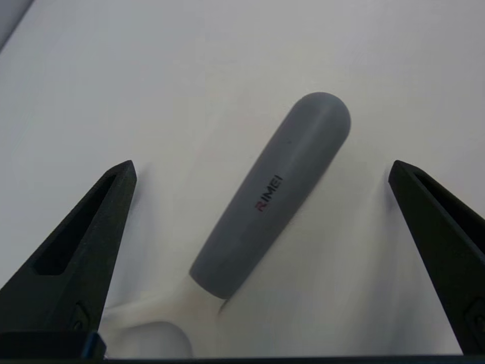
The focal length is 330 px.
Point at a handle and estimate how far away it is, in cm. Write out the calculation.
Location: (310, 135)
Edge pixels: (207, 290), (336, 97)
Apparent size = √((336 − 207)² + (290 − 97)²) = 232 px
Actual size ≈ 8.8 cm
Depth = focal length × actual size ÷ apparent size = 330 × 8.8 ÷ 232 = 12.5 cm
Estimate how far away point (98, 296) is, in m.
0.09
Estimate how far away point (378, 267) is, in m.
0.13
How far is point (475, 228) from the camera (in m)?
0.09
